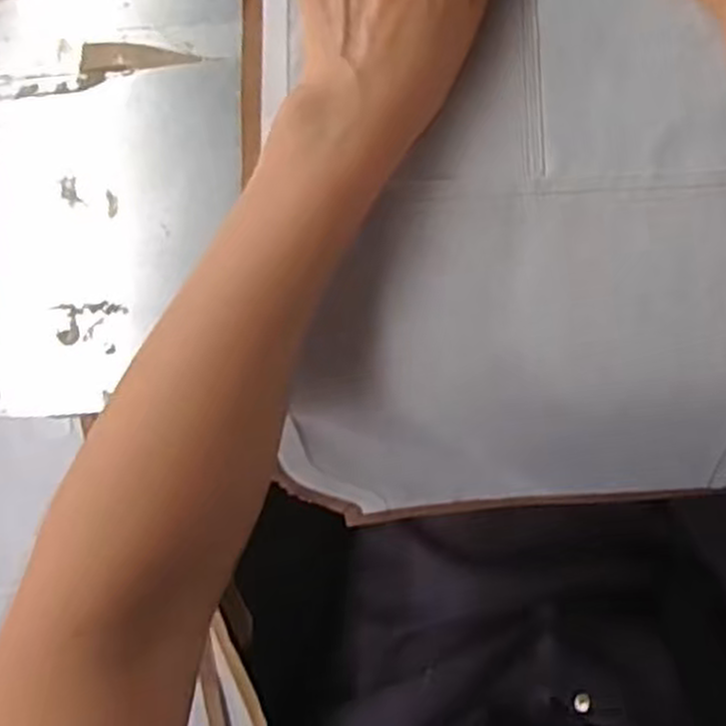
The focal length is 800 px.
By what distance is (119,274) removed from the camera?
1.287 feet

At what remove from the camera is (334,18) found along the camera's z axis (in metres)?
0.322

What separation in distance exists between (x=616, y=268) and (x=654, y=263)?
0.017 metres

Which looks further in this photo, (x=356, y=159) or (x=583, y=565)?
(x=583, y=565)

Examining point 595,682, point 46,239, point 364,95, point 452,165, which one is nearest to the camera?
point 364,95

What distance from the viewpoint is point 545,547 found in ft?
1.745

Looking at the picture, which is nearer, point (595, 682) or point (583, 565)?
point (595, 682)

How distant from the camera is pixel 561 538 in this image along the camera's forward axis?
533 mm

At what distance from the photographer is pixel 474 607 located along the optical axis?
546 mm

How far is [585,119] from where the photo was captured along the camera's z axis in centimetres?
33.3

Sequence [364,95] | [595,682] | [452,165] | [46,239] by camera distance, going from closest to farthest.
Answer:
[364,95]
[452,165]
[46,239]
[595,682]

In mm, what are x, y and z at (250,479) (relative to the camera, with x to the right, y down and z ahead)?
(-43, 45, 329)

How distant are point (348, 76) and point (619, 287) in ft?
0.483

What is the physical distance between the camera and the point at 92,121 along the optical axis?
0.391m

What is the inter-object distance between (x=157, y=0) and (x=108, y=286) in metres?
0.141

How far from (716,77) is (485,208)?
117 mm

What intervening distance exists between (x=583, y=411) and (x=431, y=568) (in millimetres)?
233

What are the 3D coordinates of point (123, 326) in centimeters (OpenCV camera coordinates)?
(-11.0, -1.9, 39.2)

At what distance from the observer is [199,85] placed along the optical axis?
38.4 centimetres

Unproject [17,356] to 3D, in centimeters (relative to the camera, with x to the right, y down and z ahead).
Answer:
(-15.9, -0.5, 39.8)

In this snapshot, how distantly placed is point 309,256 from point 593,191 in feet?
0.418

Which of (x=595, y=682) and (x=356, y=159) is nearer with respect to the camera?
(x=356, y=159)

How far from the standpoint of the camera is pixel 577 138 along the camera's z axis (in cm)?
33.5
